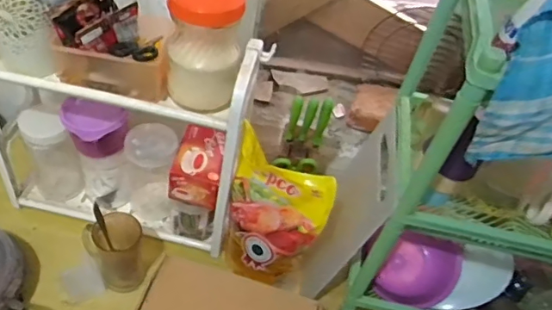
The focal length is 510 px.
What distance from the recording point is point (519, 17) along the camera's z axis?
0.54 m

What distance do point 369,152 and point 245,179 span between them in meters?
0.19

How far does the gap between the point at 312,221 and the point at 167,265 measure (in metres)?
0.24

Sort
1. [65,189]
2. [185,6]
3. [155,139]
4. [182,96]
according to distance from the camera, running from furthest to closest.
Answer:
[65,189]
[155,139]
[182,96]
[185,6]

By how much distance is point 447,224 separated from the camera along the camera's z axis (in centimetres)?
66.3

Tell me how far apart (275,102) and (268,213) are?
0.960 ft

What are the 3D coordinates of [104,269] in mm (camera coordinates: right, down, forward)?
(-292, 194, 816)

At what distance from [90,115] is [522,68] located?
0.61 m

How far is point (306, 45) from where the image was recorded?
104.4cm

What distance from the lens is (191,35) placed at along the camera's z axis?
65.2 centimetres

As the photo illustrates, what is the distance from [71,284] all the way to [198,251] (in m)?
0.23

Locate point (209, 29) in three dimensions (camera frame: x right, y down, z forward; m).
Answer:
(-0.088, -0.156, 0.656)

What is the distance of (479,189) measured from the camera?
29.72 inches

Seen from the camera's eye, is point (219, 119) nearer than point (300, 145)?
Yes

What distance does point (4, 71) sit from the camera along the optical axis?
2.363ft

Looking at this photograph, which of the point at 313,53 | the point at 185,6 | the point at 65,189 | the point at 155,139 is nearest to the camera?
the point at 185,6

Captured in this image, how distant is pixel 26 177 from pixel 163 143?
288 millimetres

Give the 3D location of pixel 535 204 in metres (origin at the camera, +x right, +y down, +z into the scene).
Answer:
(0.371, 0.076, 0.792)

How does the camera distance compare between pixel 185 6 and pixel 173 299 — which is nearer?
pixel 185 6

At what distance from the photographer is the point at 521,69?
1.658 feet

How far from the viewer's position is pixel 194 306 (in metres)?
0.75

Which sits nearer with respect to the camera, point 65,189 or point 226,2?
point 226,2

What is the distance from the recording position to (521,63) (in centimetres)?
50.6
